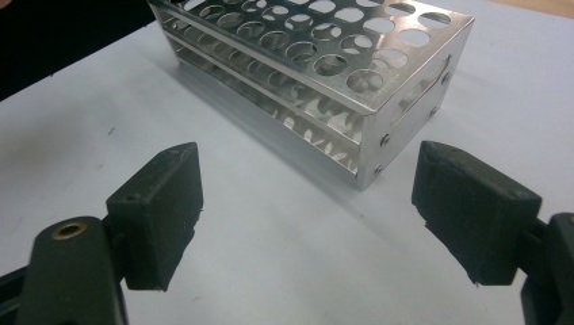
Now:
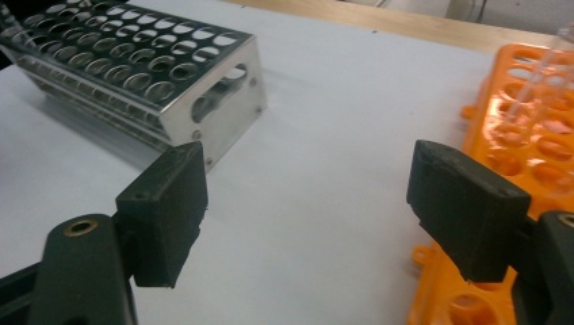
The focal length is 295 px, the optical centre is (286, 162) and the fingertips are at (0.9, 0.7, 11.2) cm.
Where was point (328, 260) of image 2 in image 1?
out of view
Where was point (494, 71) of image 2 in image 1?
out of view
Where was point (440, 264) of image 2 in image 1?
out of view
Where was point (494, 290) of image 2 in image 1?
out of view
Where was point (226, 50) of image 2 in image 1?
[441, 36]
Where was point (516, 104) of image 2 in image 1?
out of view
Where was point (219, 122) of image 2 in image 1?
[405, 125]
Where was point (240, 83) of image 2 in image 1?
[436, 78]
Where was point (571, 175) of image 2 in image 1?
out of view
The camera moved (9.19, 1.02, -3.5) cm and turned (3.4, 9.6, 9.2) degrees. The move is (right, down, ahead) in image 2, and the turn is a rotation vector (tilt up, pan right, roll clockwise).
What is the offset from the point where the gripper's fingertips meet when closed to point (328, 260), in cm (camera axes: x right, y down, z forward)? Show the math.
Same point in image 1: out of view, so can't triangulate
Depth ≈ 18.8 cm
Right of the camera = (x − centre x) × depth ÷ focal length = (328 − 286) × 18.8 ÷ 295 = 2.7 cm
Down from the camera = (y − centre y) × depth ÷ focal length = (260 − 162) × 18.8 ÷ 295 = 6.2 cm
Offset = (right, down, depth) − fingertips = (2.7, 6.2, 18.8) − (0.9, 0.7, 11.2) = (1.8, 5.5, 7.6) cm
If I closed now, would that point be between the fingertips? no
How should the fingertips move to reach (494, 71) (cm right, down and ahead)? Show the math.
Same point in image 1: out of view, so can't triangulate
Depth ≈ 21.5 cm
Right of the camera ≈ 15.3 cm
Down from the camera ≈ -6.7 cm
Offset = (right, down, depth) − fingertips = (15.3, -6.7, 21.5) − (0.9, 0.7, 11.2) = (14.4, -7.4, 10.3) cm
If I closed now, would that point be between the fingertips? no
